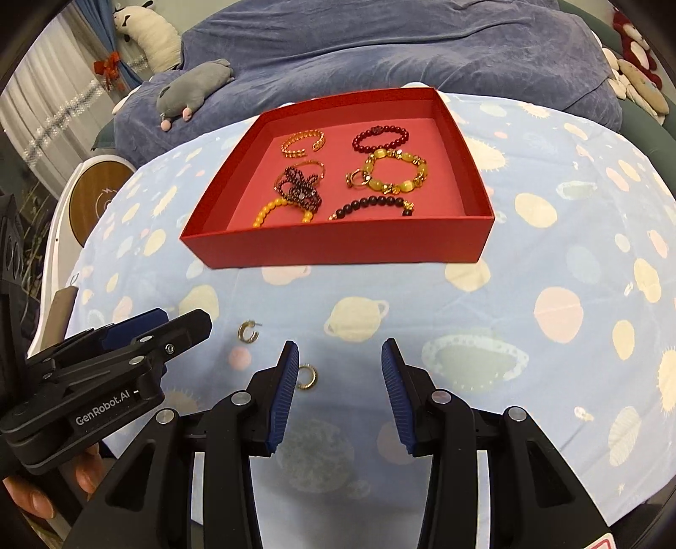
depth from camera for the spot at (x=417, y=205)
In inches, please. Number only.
8.5
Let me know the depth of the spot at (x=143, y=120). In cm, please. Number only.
77.9
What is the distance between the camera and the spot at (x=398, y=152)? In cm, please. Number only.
25.1
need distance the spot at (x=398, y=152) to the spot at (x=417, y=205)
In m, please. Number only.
0.080
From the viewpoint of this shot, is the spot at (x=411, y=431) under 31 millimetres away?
no
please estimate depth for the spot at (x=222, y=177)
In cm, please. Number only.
24.3
